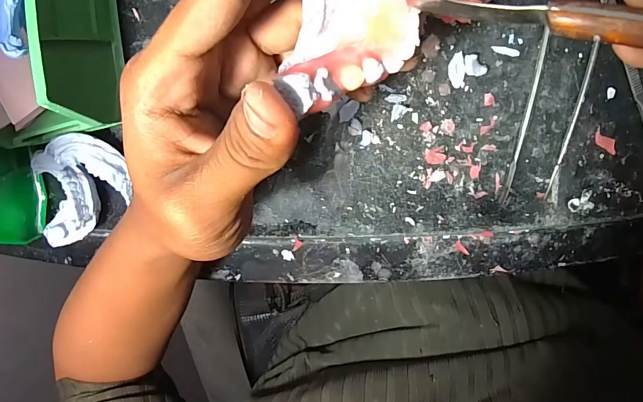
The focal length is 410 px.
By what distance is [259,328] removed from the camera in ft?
1.389

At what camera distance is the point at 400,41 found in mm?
127

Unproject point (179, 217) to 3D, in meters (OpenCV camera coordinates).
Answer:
(-0.048, 0.006, 0.133)

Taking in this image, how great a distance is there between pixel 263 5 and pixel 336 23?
3.8 cm

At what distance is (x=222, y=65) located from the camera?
14.7 centimetres

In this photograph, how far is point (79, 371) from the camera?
0.263 m

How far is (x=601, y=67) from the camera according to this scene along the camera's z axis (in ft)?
0.708

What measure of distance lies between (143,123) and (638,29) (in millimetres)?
158

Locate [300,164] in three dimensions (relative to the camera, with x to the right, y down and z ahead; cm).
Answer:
(-1.3, -2.3, 25.6)

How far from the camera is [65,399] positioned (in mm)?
258

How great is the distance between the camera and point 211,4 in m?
0.110

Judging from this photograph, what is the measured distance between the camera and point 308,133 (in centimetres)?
24.9

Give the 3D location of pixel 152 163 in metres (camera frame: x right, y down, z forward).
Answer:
(-0.061, -0.012, 0.136)

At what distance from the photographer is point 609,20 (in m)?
0.082
